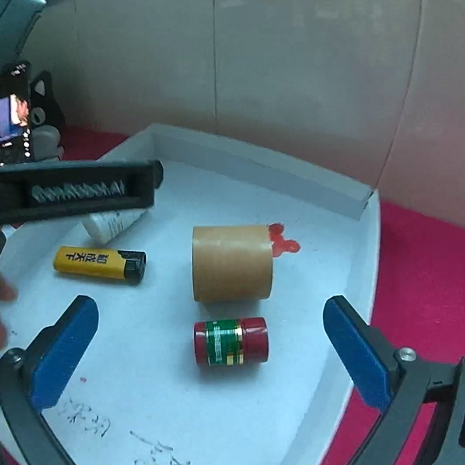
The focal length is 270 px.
[request] Suppose a light puff of air blows the yellow lighter slightly toward the camera's right. Do the yellow lighter and the tan roll end up closer together or further apart?
1. further apart 2. closer together
[reply] 2. closer together
[request] If sunlight bounced off a mirror at the yellow lighter and landed on the tan roll, which way in the frame would the reflected light travel, left or right?
1. right 2. left
[reply] 1. right
